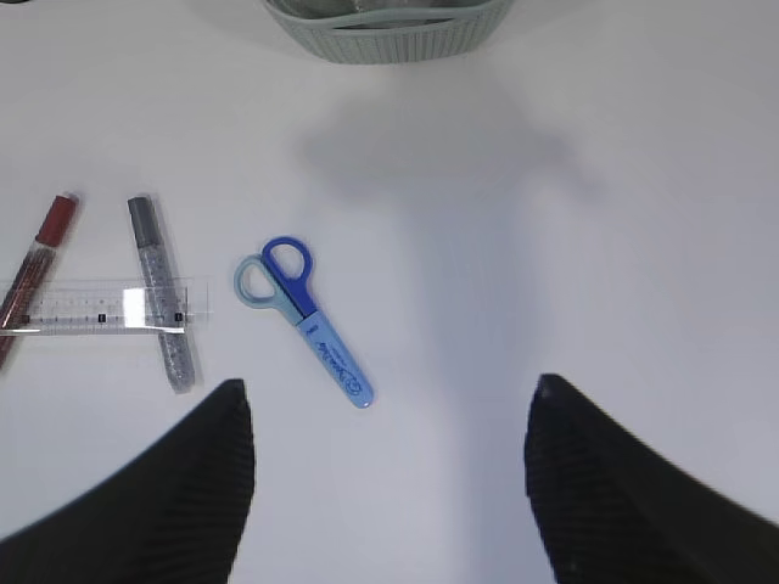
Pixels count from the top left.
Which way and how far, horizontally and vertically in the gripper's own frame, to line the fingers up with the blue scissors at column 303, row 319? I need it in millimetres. left 49 mm, then down 116 mm
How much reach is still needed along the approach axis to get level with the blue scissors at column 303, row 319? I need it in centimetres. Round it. about 24 cm
